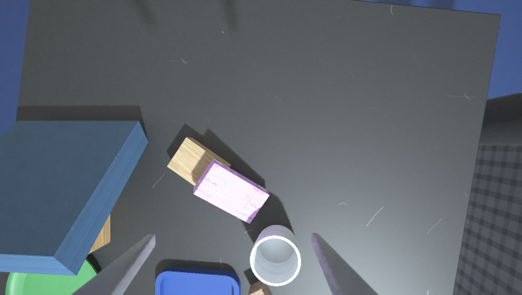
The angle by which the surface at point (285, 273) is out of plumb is 2 degrees.
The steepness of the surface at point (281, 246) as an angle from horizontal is 0 degrees.
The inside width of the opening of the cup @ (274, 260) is 0.049 meters.
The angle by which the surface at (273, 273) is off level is 87 degrees.
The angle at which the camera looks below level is 85 degrees.
